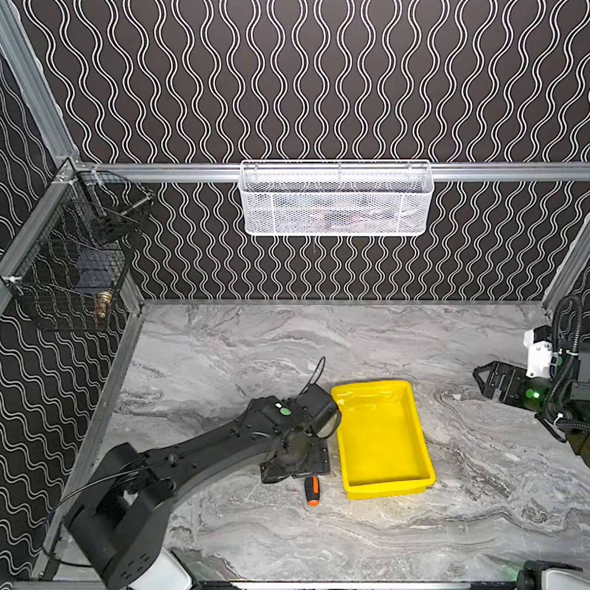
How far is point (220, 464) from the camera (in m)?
0.52
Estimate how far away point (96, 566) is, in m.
0.44
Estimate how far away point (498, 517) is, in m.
0.86
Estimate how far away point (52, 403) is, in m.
0.89
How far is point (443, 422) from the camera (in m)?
0.99
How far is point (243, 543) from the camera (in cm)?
83.0
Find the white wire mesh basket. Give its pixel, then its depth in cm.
(319, 189), 60.6 cm
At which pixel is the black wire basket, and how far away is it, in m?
(72, 272), 0.958 m
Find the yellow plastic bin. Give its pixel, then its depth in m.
(386, 451), 0.947 m
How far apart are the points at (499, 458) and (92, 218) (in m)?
1.04
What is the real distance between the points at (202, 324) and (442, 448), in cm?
68.9
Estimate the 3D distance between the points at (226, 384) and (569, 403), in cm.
73.9
